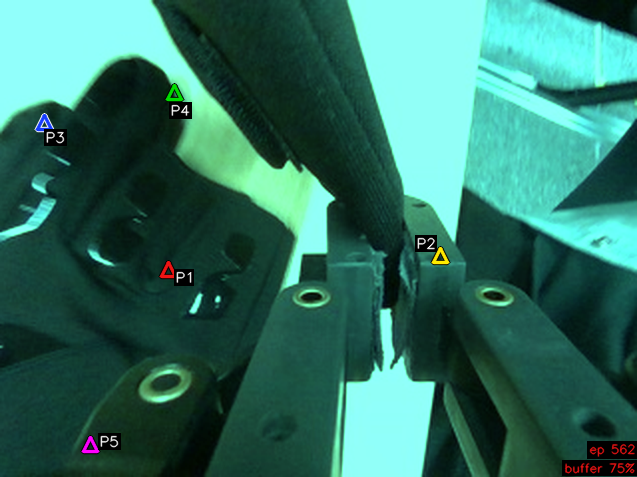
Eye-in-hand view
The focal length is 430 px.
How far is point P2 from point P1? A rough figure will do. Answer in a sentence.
In the real scene, point P2 and point P1 are separated by 67 millimeters, point to point.
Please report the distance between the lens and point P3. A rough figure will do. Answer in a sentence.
Relative to the camera, point P3 sits at a depth of 132 millimeters.
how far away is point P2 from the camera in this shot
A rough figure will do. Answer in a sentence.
The range from the camera to point P2 is 83 millimeters.
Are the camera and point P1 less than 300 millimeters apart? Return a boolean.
True
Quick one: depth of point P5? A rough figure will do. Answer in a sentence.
In this image, the depth of point P5 is roughly 50 millimeters.
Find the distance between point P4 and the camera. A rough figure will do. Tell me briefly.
Point P4 sits 164 millimeters from the camera.
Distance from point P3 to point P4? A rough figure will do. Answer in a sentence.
The distance of point P4 from point P3 is about 47 millimeters.
